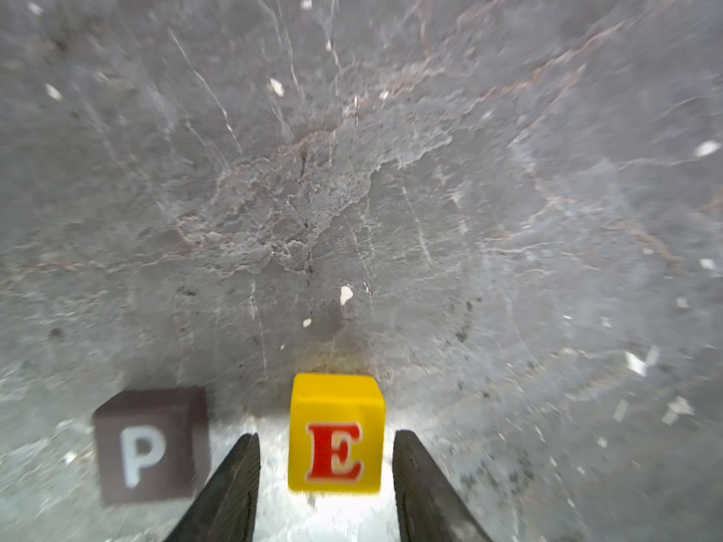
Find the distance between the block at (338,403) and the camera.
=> approx. 97 mm
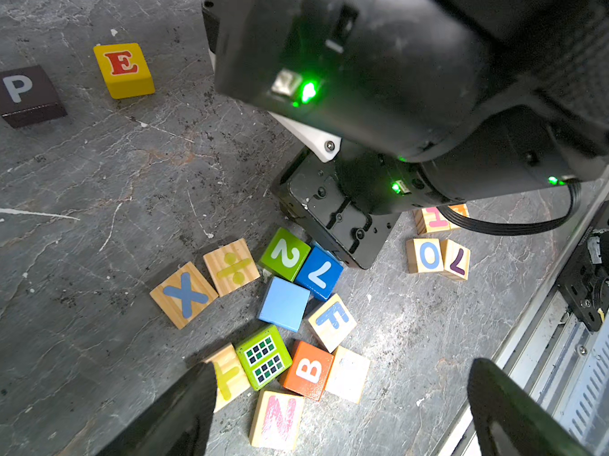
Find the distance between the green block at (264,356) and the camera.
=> approx. 202 mm
